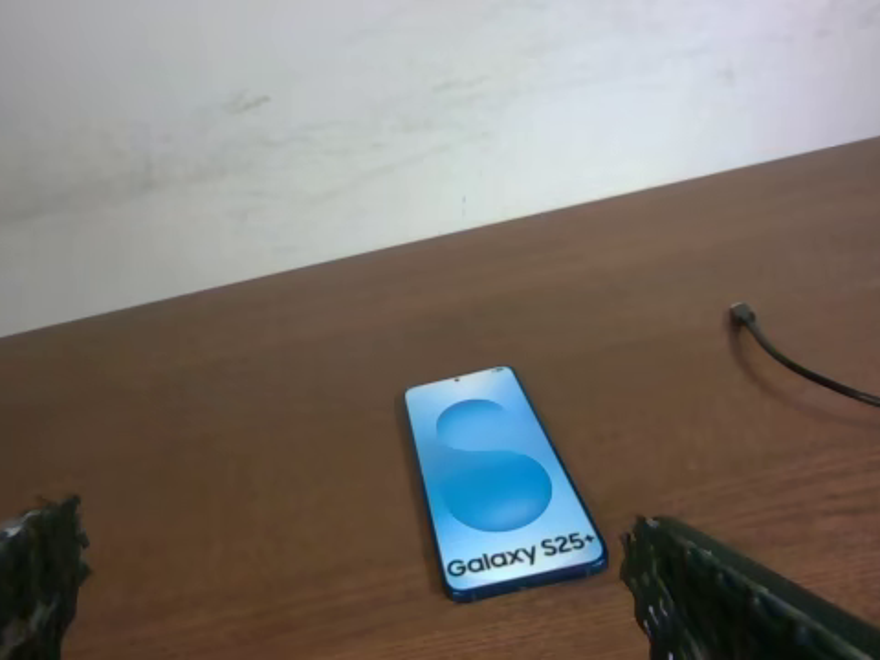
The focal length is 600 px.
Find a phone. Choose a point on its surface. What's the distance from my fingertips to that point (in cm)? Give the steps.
Where the fingertips would meet: at (360, 541), depth ≈ 9.5 cm
Phone: at (517, 538), depth ≈ 27.9 cm
Forward = object depth - fingertip depth = 27.9 - 9.5 = 18.4 cm
Right of the fingertips ≈ 7.2 cm
Down from the fingertips ≈ 6.3 cm
Straight-line distance = √(forward² + right² + down²) = √(18.4² + 7.2² + 6.3²) = 20.7 cm
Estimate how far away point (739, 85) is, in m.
0.569
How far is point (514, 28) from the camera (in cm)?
53.0
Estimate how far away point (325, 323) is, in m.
0.508
